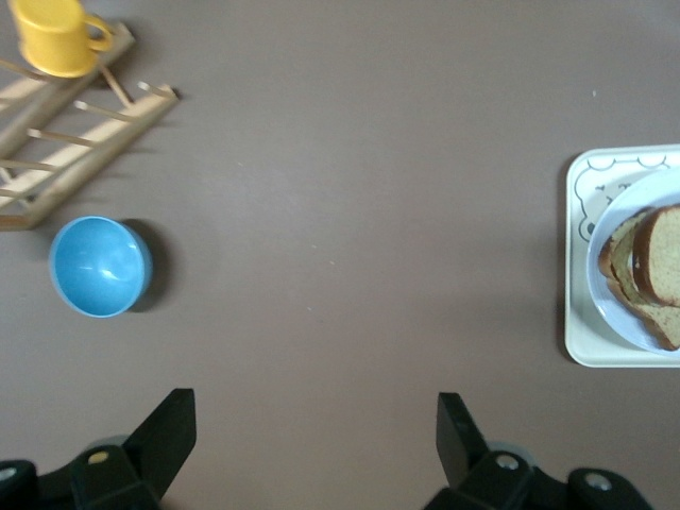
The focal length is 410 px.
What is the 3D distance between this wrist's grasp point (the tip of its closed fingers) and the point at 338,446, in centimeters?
46.0

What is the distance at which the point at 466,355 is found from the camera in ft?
1.779

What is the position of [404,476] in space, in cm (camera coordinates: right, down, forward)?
(8.5, 30.1, 56.9)

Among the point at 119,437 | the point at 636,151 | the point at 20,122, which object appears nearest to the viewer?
the point at 636,151

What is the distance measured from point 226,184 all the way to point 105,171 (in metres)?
0.184

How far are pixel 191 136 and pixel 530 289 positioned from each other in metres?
0.495

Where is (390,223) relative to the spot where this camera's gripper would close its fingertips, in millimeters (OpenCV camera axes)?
(72, -109, 375)

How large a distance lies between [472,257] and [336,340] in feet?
0.694

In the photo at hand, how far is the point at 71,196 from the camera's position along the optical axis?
597 millimetres

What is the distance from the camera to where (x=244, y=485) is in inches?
23.75

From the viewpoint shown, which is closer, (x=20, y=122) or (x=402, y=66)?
(x=402, y=66)

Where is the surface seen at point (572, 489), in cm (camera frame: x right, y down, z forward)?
(5.4, 5.4, 9.6)

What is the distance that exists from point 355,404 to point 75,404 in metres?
0.434

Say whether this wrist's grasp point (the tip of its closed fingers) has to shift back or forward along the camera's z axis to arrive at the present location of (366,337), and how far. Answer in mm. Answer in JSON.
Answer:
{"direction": "forward", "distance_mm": 393}

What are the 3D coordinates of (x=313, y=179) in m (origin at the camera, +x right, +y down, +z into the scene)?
(-0.039, -0.107, 0.547)

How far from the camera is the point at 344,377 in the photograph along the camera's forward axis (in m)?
0.567

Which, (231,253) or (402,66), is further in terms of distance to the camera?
(231,253)

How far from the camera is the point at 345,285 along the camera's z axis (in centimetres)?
55.5

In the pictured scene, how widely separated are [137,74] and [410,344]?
1.730 ft

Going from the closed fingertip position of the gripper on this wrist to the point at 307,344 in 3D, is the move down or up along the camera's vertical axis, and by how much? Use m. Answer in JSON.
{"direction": "down", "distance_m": 0.055}

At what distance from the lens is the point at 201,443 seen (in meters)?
0.607

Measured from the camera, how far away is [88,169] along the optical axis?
573 mm

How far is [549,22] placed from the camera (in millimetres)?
491

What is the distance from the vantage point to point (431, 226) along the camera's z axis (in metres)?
0.533

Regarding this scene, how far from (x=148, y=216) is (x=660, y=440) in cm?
74.4

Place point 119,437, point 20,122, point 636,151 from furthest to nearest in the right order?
point 119,437 → point 20,122 → point 636,151

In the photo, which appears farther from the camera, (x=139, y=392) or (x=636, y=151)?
(x=139, y=392)
